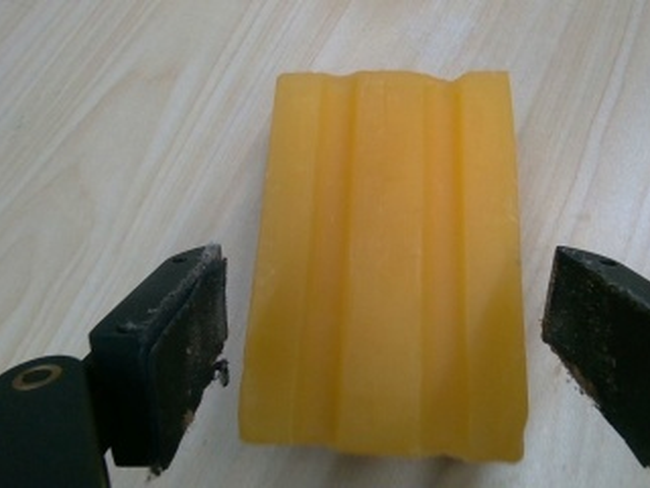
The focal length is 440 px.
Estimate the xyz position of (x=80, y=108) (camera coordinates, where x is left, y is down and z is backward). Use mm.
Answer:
(98, -54, -182)

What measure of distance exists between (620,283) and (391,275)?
5.1 centimetres

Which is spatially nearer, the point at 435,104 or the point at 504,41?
the point at 435,104

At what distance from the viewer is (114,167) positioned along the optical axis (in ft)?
0.56

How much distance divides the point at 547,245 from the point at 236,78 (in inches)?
5.16

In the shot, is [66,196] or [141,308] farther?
[66,196]

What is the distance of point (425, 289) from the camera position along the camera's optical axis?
0.363 ft

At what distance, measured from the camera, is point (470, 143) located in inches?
4.72

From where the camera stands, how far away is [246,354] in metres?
0.11

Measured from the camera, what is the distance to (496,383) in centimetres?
10.2

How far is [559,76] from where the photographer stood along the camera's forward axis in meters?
0.16

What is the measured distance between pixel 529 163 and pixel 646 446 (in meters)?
0.10

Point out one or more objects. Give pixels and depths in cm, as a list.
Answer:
- ridged orange-yellow block [388,265]: 11.3 cm

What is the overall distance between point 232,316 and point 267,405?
0.05m

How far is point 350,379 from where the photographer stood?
107 millimetres

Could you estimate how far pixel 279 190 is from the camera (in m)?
0.12

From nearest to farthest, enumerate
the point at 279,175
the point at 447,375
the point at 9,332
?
the point at 447,375 → the point at 279,175 → the point at 9,332

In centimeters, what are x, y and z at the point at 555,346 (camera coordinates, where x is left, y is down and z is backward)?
(-5.0, 2.2, -9.2)
